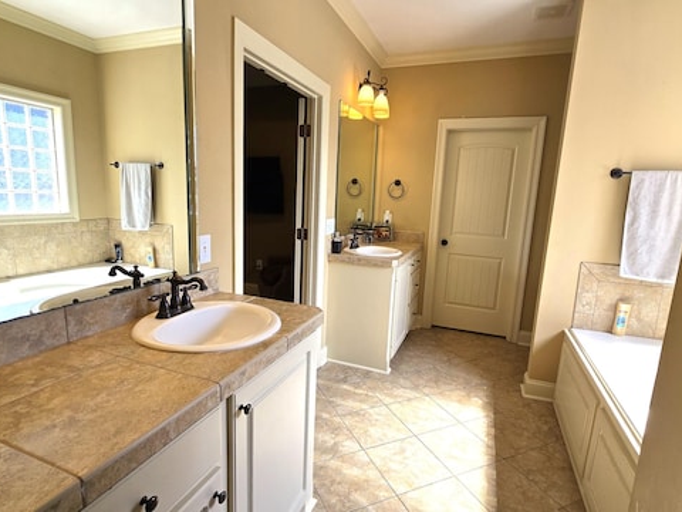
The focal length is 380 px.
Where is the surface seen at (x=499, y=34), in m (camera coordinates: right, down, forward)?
(1.30, -1.81, 3.07)

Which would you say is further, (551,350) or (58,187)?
(551,350)

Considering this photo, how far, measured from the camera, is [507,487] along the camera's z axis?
1.81 metres

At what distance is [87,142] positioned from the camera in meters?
1.20

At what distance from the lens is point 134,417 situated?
763 mm

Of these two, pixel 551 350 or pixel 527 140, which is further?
pixel 527 140

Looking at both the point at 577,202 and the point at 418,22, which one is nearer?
the point at 577,202

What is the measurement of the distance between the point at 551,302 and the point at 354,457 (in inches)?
63.9

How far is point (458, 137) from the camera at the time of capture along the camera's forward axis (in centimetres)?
365

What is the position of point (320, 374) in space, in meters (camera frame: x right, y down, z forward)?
(-0.15, 0.90, 2.84)

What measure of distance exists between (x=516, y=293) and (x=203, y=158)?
3122 mm

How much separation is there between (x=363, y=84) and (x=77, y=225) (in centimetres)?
248

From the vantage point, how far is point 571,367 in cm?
223

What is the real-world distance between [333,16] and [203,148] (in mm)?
1628

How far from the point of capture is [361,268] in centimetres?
281

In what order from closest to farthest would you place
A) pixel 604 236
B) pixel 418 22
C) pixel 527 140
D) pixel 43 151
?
pixel 43 151 < pixel 604 236 < pixel 418 22 < pixel 527 140

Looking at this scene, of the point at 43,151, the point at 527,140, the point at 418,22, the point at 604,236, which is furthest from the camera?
the point at 527,140

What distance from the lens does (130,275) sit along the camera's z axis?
4.40ft

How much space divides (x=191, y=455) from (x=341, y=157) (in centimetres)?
248

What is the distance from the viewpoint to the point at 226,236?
181cm

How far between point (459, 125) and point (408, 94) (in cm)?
59

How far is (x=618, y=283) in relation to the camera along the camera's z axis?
2341mm

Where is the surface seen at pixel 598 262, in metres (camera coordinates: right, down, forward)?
(1.64, 0.04, 2.37)
